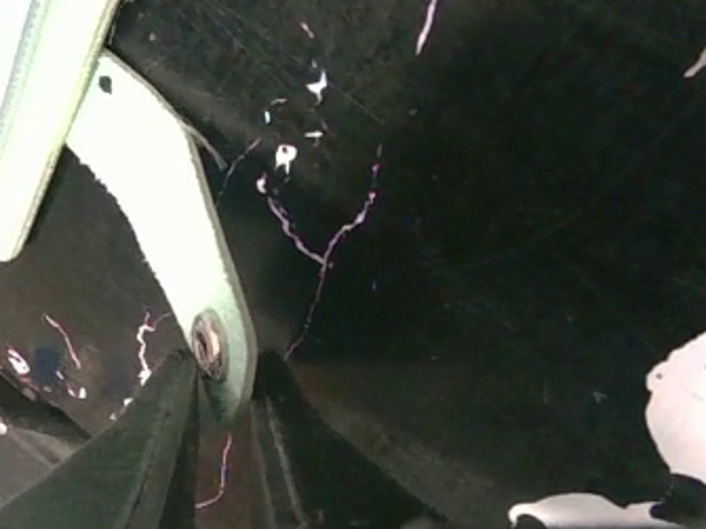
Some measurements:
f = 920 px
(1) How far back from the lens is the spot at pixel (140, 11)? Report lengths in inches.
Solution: The spot at pixel (140, 11) sits about 5.0 inches away.
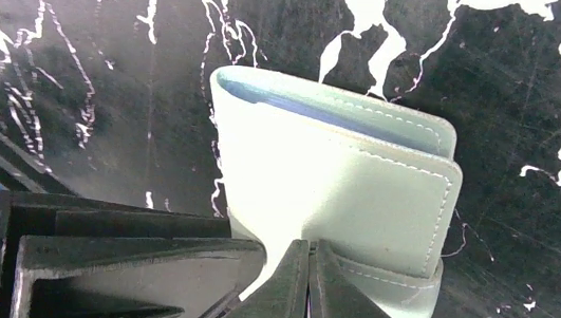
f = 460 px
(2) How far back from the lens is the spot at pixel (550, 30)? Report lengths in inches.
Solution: The spot at pixel (550, 30) sits about 3.7 inches away.
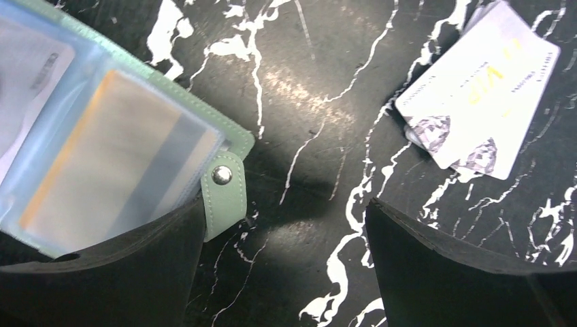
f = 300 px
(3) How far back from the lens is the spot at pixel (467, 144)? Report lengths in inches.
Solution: The spot at pixel (467, 144) sits about 7.0 inches away.
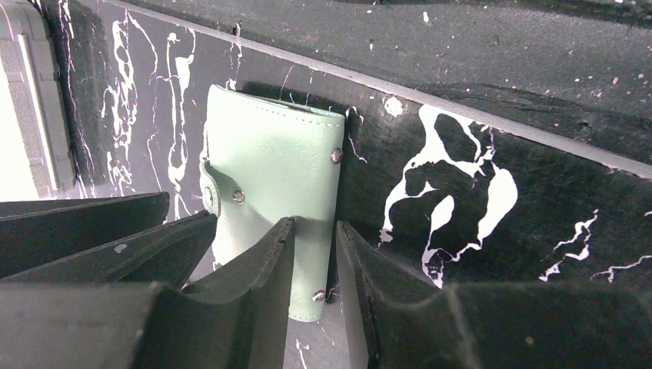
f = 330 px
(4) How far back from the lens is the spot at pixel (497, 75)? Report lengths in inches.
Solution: The spot at pixel (497, 75) sits about 4.4 inches away.
